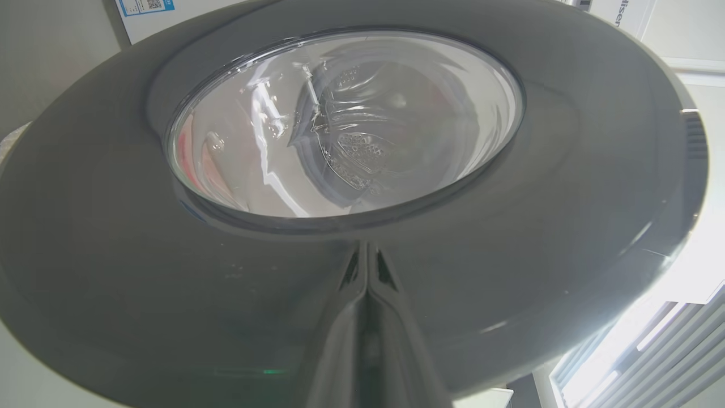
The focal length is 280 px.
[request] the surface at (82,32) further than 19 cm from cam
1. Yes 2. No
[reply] 1
